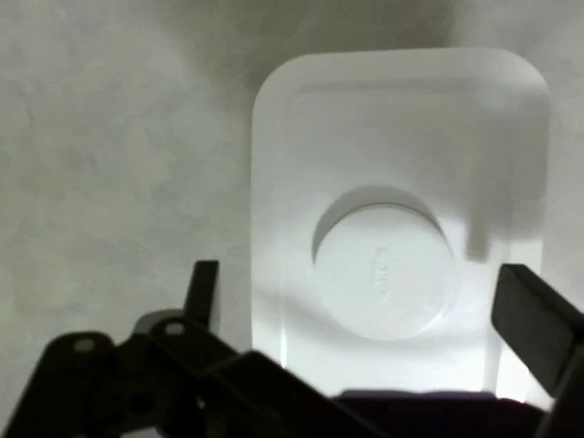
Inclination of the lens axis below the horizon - 73 degrees
